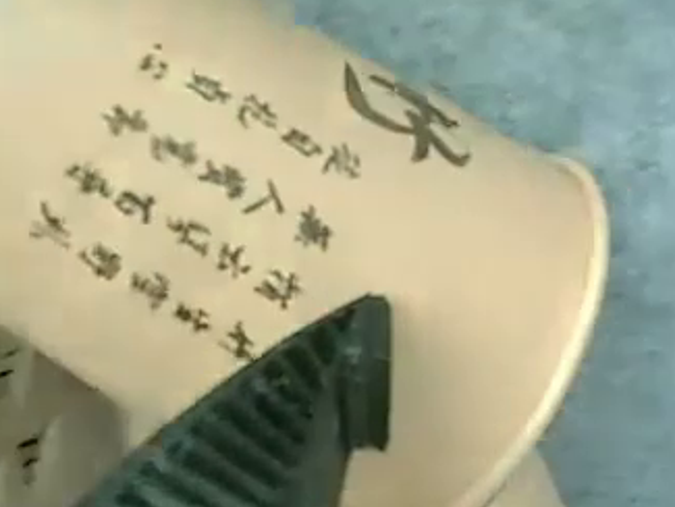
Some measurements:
Question: Between the spot at pixel (385, 277) and the spot at pixel (547, 28), which is nearer the lens?
Answer: The spot at pixel (385, 277).

Question: What's the depth to the spot at pixel (119, 505)?
Answer: ~9.5 centimeters.

Question: Which of the spot at pixel (638, 215) and the spot at pixel (362, 354) is the camera farther from?
Answer: The spot at pixel (638, 215).

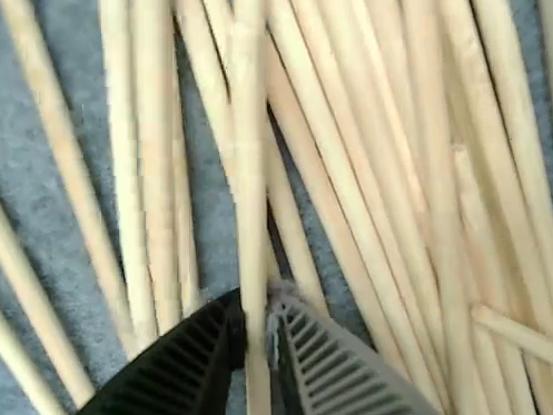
Question: Between the spot at pixel (426, 346) and the spot at pixel (96, 130), which is nearer the lens?
Answer: The spot at pixel (96, 130).

Question: What's the depth to the spot at pixel (106, 335)?
Answer: ~13.1 centimeters.

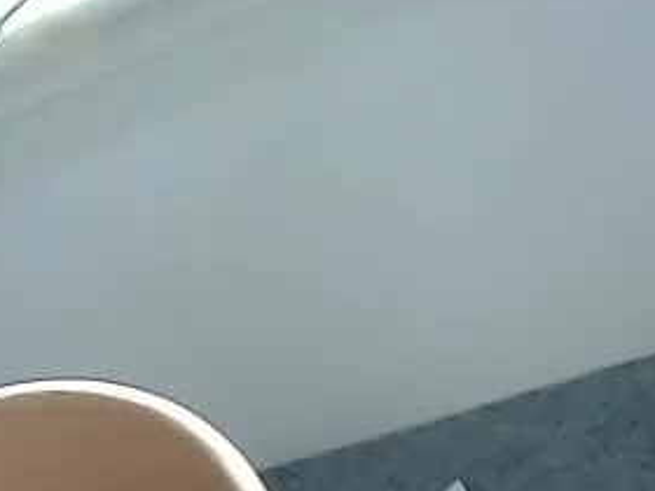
Question: Between the spot at pixel (462, 389) and the spot at pixel (426, 204), which is nearer the lens?
Answer: The spot at pixel (426, 204).

Question: What's the depth to the spot at pixel (15, 146)?
Answer: ~39.7 centimeters.

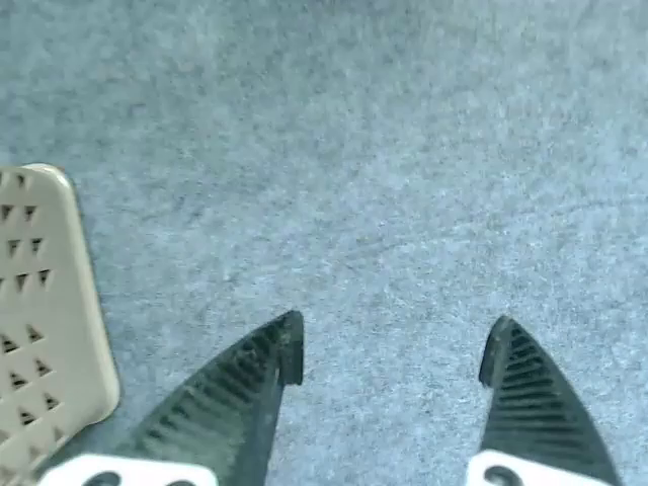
Question: Between the spot at pixel (19, 403) and the spot at pixel (356, 164), which is nearer the lens?
Answer: The spot at pixel (19, 403).

Question: What's the depth to the spot at pixel (380, 407)?
Answer: ~25.4 centimeters.

